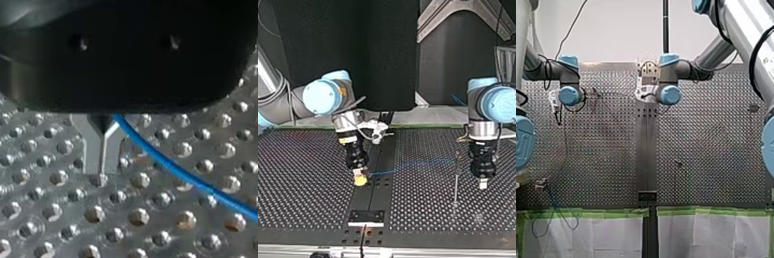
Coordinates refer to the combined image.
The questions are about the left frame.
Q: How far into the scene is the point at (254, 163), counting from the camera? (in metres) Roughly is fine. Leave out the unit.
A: 0.20
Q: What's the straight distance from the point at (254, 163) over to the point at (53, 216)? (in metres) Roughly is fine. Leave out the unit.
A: 0.10
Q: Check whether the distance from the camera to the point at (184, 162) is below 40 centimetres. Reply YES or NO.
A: YES
